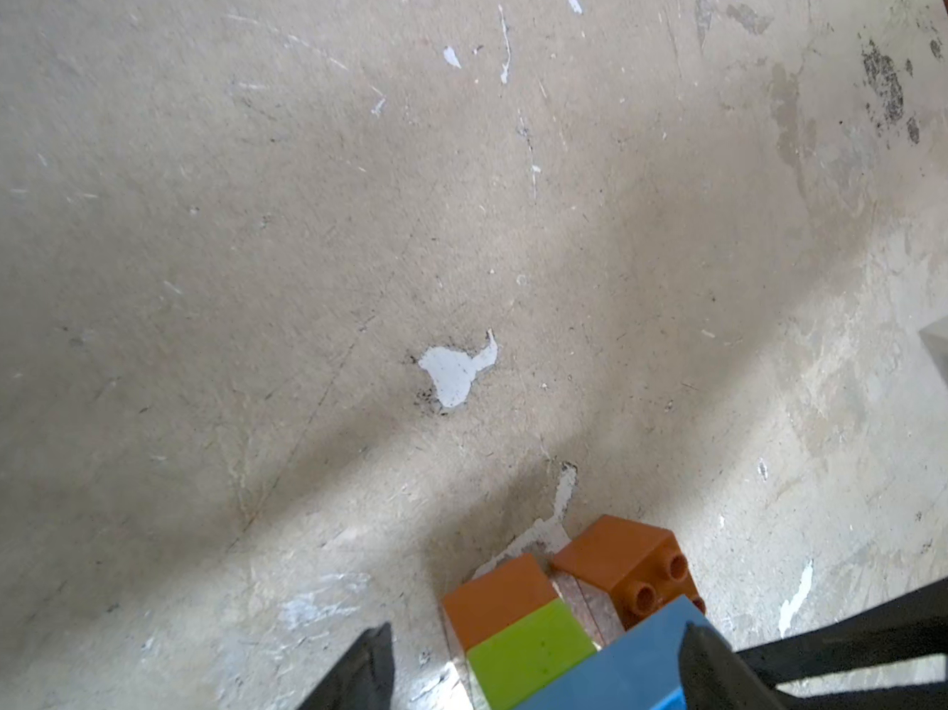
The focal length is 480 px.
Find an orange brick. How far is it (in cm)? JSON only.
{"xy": [513, 591], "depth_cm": 15.0}
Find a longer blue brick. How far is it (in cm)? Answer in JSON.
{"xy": [622, 688], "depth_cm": 12.0}
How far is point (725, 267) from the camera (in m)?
0.245
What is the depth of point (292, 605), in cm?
14.0
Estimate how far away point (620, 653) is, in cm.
12.8
